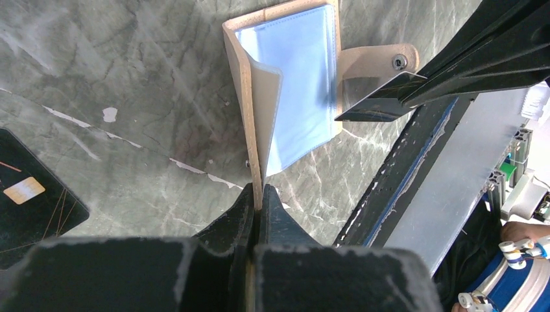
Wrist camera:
Q1. quick one: does the black card seen at (43, 210) move right or left to get to the card holder seen at (291, 65)?
A1. right

Q2. would the gripper's fingertips end up beyond the card holder seen at (291, 65) after going 10 centimeters forward?
A2. yes

Q3. To get to the black card seen at (43, 210), does the card holder seen at (291, 65) need to travel up or down in the frame?
A3. down

